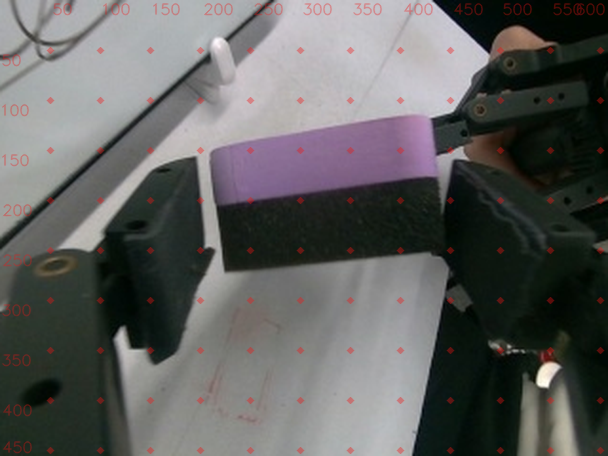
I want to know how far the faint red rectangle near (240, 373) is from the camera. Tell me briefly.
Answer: Approximately 17.8 cm.
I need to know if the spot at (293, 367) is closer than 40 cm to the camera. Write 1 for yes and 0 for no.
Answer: 1
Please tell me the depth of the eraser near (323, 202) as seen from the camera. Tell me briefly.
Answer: Somewhere near 10.0 cm.
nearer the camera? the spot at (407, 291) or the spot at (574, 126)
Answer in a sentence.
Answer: The spot at (574, 126) is closer.
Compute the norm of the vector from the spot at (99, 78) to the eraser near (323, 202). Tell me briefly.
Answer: Around 10.3 cm.
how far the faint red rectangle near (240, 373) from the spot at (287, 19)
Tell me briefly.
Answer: approx 24.2 cm
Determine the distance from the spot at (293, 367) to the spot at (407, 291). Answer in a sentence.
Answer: They're about 9.4 cm apart.
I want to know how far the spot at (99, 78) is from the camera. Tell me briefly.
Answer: Roughly 14.7 cm.
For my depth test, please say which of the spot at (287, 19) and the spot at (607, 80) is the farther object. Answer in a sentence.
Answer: It would be the spot at (287, 19).
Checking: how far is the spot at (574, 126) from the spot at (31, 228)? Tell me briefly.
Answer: 22.5 cm or so.
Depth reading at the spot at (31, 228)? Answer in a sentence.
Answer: It's about 15.7 cm away.
